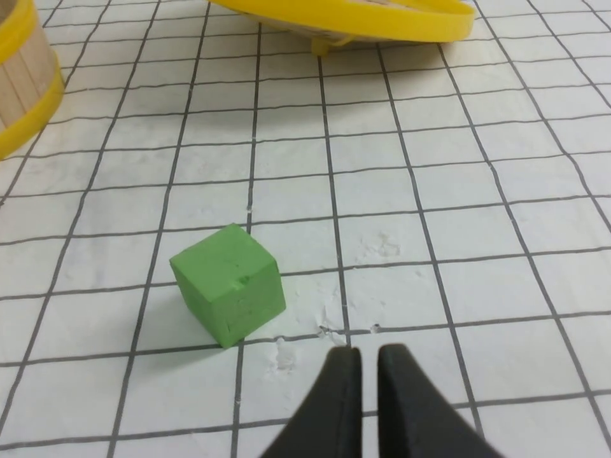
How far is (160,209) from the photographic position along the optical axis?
1.132 ft

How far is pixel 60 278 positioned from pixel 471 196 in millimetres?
229

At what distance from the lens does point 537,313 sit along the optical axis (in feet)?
0.869

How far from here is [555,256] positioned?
0.290m

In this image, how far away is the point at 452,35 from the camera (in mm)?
393

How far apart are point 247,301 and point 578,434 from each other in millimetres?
145

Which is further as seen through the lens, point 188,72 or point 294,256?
point 188,72

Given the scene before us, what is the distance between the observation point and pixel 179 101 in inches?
17.26

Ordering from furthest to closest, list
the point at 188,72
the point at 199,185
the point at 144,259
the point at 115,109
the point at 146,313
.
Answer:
1. the point at 188,72
2. the point at 115,109
3. the point at 199,185
4. the point at 144,259
5. the point at 146,313

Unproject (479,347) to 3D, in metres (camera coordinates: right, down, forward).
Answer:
(0.078, 0.053, 0.254)

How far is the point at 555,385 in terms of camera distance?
0.237 m

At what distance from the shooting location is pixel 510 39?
47.5 cm

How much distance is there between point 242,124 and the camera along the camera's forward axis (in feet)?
1.343

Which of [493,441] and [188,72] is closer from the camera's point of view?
[493,441]

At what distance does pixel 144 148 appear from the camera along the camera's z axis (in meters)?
0.395

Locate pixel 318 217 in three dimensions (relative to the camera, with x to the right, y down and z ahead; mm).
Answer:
(7, -6, 328)

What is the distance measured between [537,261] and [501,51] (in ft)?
0.781

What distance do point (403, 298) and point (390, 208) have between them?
0.222ft

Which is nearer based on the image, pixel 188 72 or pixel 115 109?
pixel 115 109

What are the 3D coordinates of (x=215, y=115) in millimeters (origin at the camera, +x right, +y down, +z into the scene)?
(-64, -81, 419)

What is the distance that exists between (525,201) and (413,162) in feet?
0.239

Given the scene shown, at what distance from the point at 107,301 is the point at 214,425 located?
9.4 cm

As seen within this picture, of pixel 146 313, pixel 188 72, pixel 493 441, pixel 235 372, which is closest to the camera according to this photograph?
pixel 493 441
